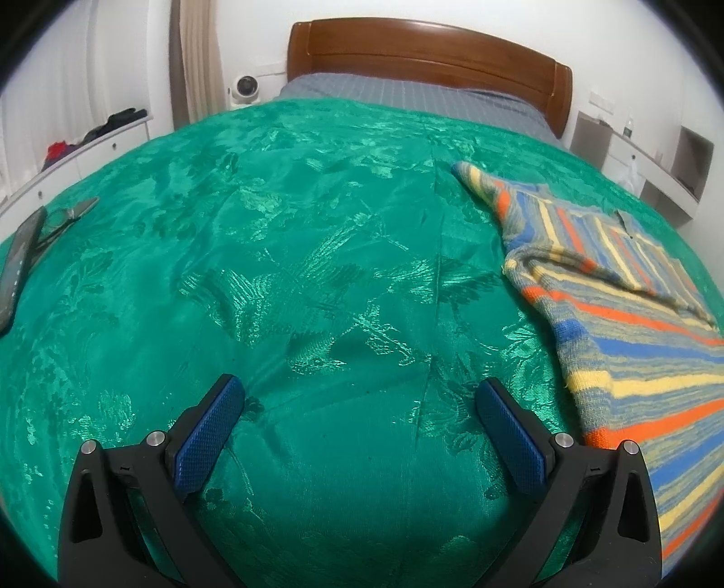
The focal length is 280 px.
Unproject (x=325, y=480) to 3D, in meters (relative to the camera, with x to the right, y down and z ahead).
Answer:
(-0.010, 0.053, 0.069)

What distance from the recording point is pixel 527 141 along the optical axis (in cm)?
60.2

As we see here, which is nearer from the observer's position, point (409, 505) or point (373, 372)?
point (409, 505)

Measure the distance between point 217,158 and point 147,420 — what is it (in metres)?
0.29

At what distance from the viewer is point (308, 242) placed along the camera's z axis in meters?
0.15

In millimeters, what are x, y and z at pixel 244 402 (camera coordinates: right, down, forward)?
(-39, 36, 86)

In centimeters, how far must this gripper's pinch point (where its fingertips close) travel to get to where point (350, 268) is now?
4.9

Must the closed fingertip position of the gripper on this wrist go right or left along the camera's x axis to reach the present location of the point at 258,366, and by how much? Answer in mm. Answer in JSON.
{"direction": "left", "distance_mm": 35}

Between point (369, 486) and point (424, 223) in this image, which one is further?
point (424, 223)

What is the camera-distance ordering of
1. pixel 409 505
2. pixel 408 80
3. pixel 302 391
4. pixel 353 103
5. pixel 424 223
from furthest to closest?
1. pixel 408 80
2. pixel 353 103
3. pixel 424 223
4. pixel 302 391
5. pixel 409 505

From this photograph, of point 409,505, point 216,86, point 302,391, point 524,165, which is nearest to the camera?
point 409,505

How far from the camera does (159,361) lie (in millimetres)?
89

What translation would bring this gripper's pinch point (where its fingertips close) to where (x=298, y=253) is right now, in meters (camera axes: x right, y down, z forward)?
(-0.030, -0.058, 0.008)

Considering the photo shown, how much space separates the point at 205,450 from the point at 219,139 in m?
0.40

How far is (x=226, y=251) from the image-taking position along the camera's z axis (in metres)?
0.14

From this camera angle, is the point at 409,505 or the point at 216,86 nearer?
the point at 409,505

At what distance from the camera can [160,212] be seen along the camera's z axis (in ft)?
0.56

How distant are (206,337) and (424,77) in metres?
1.67

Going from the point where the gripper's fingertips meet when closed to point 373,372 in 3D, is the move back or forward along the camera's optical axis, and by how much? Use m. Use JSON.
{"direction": "back", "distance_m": 0.035}

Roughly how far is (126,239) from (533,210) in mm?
317

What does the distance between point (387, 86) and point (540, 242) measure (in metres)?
1.35

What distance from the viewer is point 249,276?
0.13 m

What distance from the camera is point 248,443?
7.5 centimetres

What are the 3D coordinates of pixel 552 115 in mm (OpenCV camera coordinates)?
(1149, -1084, 1078)

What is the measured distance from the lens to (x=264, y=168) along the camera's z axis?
231 mm

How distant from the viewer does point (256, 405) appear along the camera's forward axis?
85 millimetres

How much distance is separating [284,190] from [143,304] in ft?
0.43
